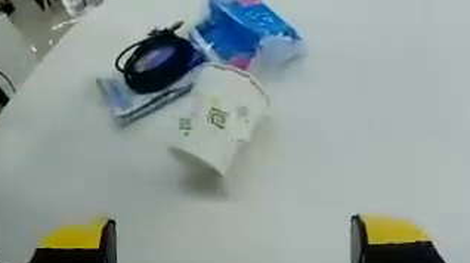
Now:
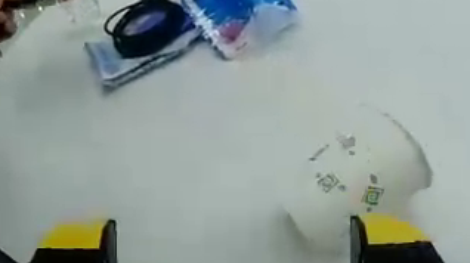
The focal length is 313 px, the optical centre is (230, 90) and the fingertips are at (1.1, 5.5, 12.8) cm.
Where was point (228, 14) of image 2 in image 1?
[234, 47]
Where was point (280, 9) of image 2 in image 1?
[285, 40]
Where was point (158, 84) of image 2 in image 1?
[170, 119]
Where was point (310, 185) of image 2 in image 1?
[316, 209]
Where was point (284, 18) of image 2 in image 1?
[289, 49]
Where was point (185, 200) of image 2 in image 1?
[196, 227]
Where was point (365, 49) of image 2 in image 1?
[369, 73]
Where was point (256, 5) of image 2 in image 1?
[261, 38]
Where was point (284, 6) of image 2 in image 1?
[289, 37]
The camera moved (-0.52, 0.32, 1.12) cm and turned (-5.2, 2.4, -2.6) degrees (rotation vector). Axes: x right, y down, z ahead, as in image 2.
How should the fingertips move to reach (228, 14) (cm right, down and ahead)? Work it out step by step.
Match in image 1: (234, 47)
Lens distortion: small
Without the rotation = (234, 47) rotated by (5.2, -2.4, 2.6) degrees = (223, 18)
Parallax in x = 223 - 228 = -5 px, too small to triangulate
Depth ≈ 35.0 cm
Right of the camera ≈ -0.3 cm
Down from the camera ≈ -8.7 cm
Offset = (right, down, depth) - fingertips = (-0.3, -8.7, 35.0) - (1.1, 5.5, 12.8) = (-1.4, -14.2, 22.2) cm
Would the fingertips close on that exact spot? no
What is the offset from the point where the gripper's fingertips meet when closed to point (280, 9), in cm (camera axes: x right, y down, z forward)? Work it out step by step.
Match in image 1: (285, 40)
Lens distortion: small
Without the rotation = (285, 40) rotated by (5.2, -2.4, 2.6) degrees = (275, 13)
Parallax in x = 275 - 280 = -5 px, too small to triangulate
Depth ≈ 32.2 cm
Right of the camera ≈ 5.3 cm
Down from the camera ≈ -8.6 cm
Offset = (right, down, depth) - fingertips = (5.3, -8.6, 32.2) - (1.1, 5.5, 12.8) = (4.2, -14.1, 19.4) cm
Would the fingertips close on that exact spot? no
